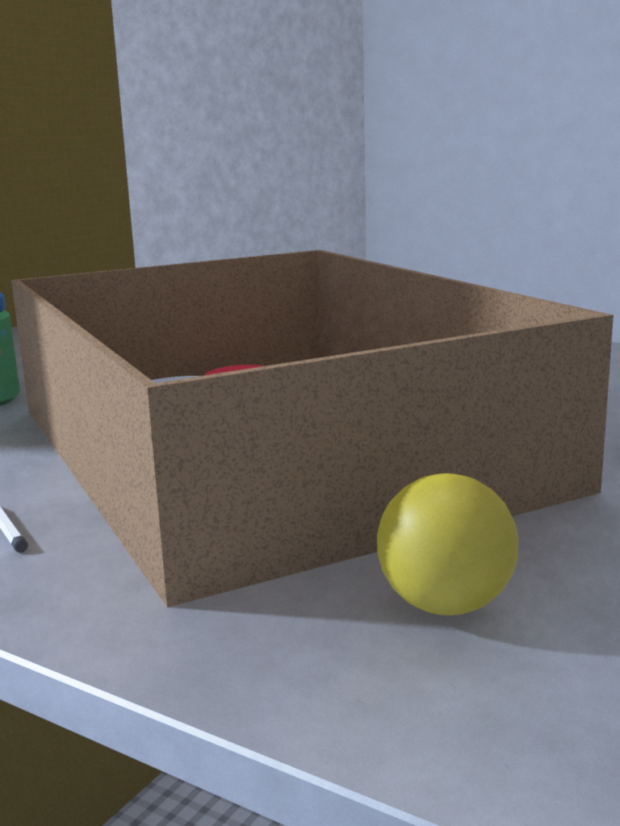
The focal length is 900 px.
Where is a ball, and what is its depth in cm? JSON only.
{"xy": [447, 544], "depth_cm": 42.0}
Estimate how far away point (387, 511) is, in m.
0.45
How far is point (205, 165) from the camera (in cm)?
454.6
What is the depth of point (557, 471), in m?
0.57
